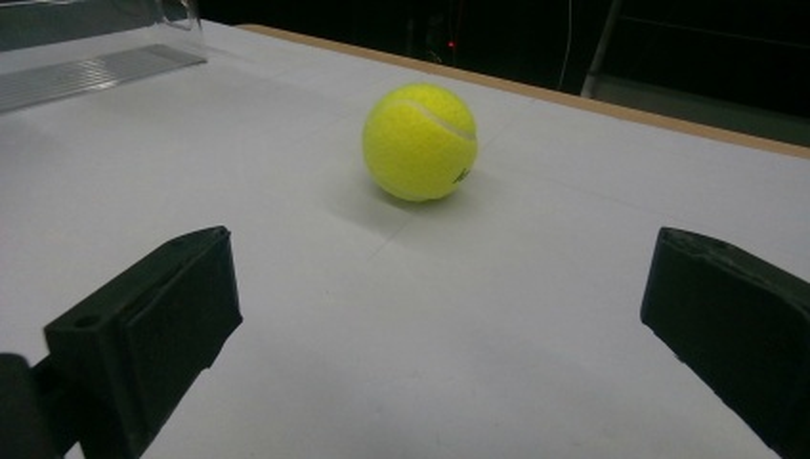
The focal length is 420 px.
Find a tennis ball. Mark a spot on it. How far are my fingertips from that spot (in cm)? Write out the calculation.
Where the fingertips would meet: pixel (437, 253), depth ≈ 11.2 cm
Tennis ball: pixel (421, 144), depth ≈ 21.2 cm
Ahead = object depth - fingertip depth = 21.2 - 11.2 = 10.0 cm
Right of the fingertips ≈ 0.0 cm
Down from the fingertips ≈ -5.0 cm
Total distance = √(ahead² + right² + down²) = √(10.0² + 0.0² + (-5.0)²) = 11.2 cm
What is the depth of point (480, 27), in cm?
170.0
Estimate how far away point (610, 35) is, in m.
1.381
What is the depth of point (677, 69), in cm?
131.9
